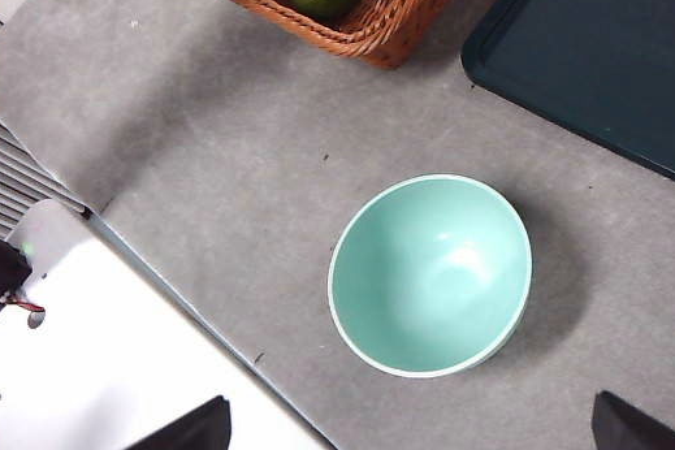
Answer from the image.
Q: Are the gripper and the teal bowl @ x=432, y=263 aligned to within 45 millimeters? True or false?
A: False
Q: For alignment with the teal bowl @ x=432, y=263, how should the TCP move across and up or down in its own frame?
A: 13 millimeters right, 63 millimeters down
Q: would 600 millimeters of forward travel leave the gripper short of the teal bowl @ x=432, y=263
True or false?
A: False
